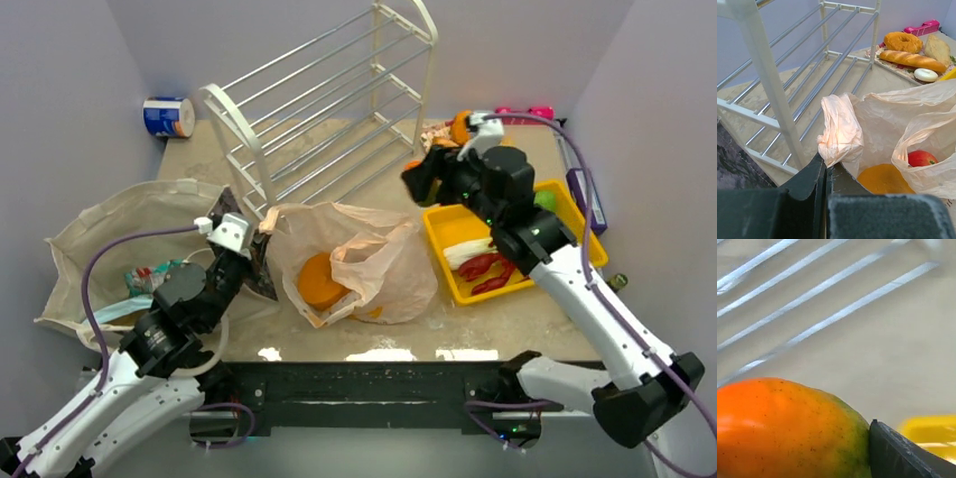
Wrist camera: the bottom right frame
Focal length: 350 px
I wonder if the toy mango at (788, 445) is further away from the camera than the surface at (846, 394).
No
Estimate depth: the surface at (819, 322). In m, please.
0.526 meters
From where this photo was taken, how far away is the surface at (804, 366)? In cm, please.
50.4 centimeters
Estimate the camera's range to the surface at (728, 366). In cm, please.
53.4 centimeters
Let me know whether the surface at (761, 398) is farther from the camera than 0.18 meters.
No
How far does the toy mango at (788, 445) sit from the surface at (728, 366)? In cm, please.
44.1 centimeters
